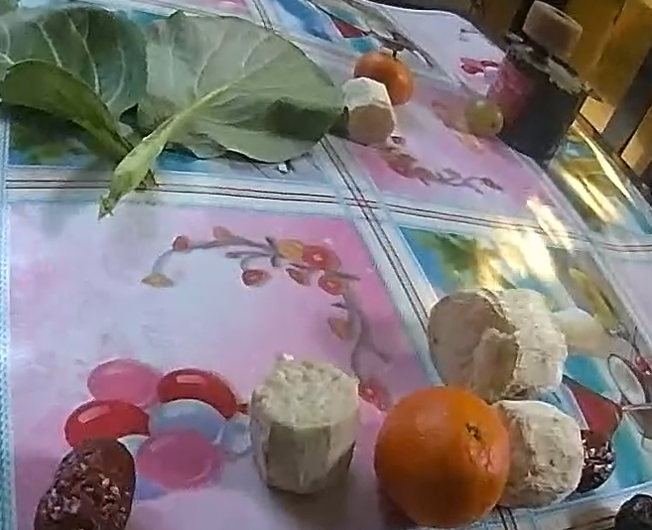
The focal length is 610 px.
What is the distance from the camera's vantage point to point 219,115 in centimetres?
24.9

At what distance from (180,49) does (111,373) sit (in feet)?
0.593

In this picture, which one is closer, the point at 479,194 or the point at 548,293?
the point at 548,293

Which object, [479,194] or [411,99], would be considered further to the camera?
[411,99]

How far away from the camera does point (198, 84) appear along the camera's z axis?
26.0cm

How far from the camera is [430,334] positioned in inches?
7.75

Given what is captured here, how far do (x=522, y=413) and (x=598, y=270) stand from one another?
0.166 m

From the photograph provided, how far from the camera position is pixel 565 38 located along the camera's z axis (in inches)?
12.78

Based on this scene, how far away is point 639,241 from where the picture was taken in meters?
0.338

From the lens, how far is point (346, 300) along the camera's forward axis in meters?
0.200

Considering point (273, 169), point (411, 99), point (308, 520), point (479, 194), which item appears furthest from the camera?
point (411, 99)

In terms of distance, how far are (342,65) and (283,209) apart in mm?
153

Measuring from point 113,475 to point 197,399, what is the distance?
0.039 m

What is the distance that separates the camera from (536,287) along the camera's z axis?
0.255 metres

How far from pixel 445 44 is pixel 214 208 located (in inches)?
13.10

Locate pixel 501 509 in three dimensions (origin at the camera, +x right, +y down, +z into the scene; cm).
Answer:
(5.4, 6.6, 16.3)

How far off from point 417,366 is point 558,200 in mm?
189

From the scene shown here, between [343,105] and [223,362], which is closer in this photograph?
[223,362]

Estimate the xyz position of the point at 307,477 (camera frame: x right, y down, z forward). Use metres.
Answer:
(-0.003, 0.048, 0.135)

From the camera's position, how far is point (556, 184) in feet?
1.146

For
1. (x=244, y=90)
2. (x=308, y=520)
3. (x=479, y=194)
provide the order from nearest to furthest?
(x=308, y=520), (x=244, y=90), (x=479, y=194)

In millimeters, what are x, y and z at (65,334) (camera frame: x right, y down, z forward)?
(-67, 17, 148)

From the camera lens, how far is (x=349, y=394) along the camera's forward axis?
5.46 inches
